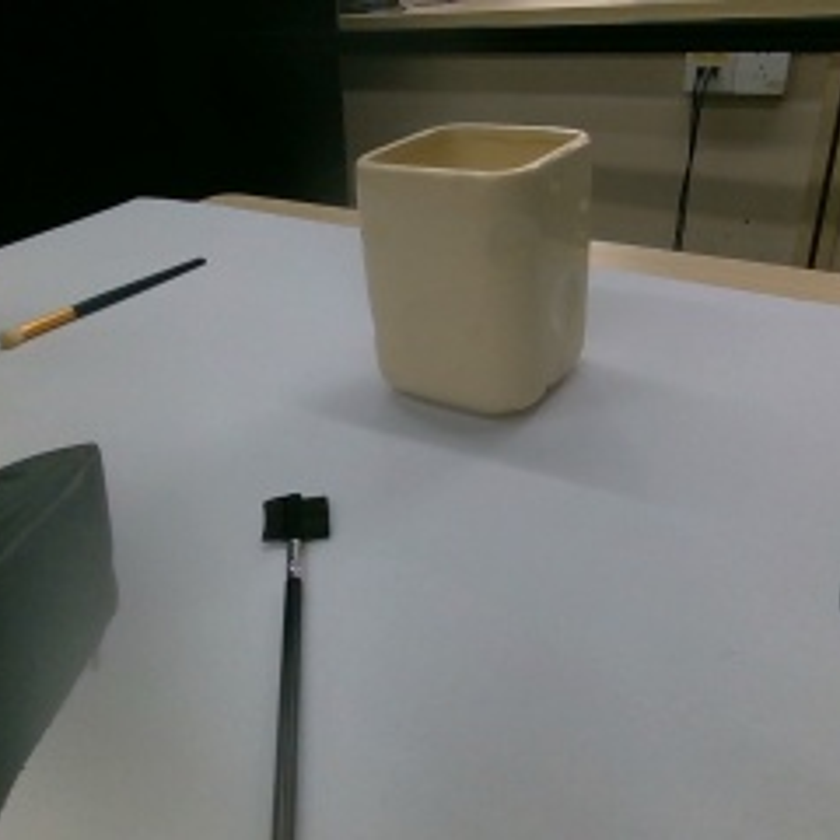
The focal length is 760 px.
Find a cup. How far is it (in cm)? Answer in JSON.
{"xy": [477, 264], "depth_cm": 29.8}
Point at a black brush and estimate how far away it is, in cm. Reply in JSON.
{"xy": [288, 666], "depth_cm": 22.8}
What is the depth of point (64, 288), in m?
0.54
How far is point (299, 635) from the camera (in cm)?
24.0
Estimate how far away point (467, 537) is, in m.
0.28
